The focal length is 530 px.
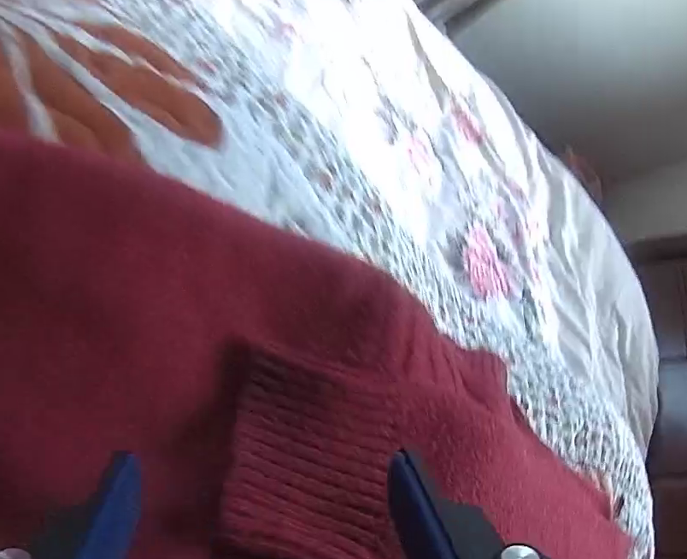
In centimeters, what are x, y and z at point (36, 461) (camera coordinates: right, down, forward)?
(-7.8, 4.7, 11.3)

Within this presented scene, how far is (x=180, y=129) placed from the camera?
18.9 centimetres

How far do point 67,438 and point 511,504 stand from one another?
0.202 meters

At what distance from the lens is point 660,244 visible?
4.750 feet

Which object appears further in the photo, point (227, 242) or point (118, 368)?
point (227, 242)

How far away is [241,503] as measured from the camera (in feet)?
0.474

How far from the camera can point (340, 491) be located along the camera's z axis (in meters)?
0.164

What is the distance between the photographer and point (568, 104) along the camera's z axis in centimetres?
170.7

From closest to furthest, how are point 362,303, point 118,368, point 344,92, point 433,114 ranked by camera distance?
point 118,368 → point 362,303 → point 344,92 → point 433,114

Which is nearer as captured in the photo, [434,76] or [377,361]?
[377,361]

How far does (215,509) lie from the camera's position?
0.148 meters

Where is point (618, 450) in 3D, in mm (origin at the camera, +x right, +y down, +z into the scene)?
(311, 178, 507)

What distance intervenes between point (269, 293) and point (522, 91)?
1777mm

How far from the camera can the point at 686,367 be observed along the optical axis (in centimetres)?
114.9

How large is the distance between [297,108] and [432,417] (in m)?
0.224

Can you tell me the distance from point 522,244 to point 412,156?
26.4cm

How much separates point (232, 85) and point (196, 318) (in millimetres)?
167

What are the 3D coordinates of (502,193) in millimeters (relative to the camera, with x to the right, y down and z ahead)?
(279, -151, 888)

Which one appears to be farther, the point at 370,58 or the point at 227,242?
the point at 370,58

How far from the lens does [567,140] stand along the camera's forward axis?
1829mm

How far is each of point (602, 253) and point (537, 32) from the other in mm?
857

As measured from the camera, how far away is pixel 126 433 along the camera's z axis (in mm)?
138

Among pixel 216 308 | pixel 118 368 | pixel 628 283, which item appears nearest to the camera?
pixel 118 368
